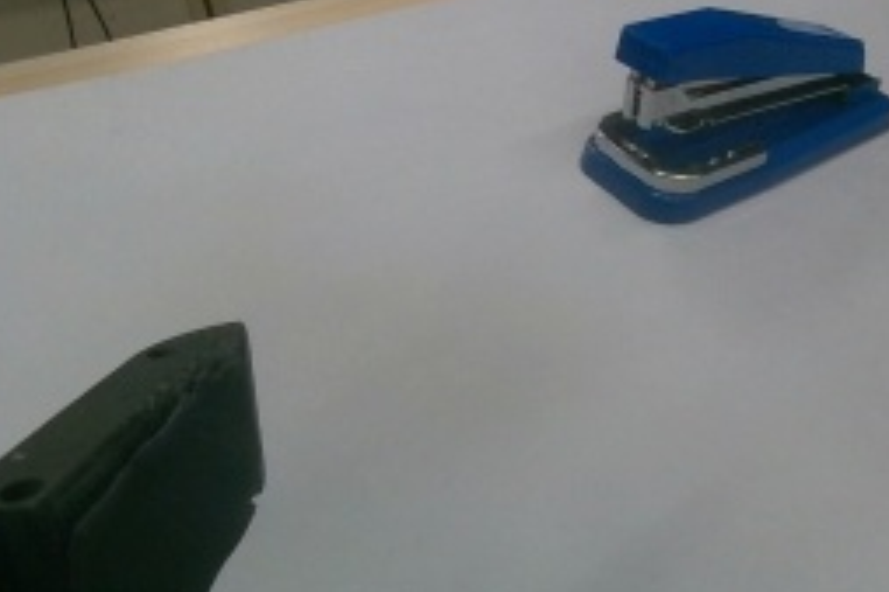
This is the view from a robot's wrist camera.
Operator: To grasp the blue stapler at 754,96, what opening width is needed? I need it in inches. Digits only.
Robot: 2.7
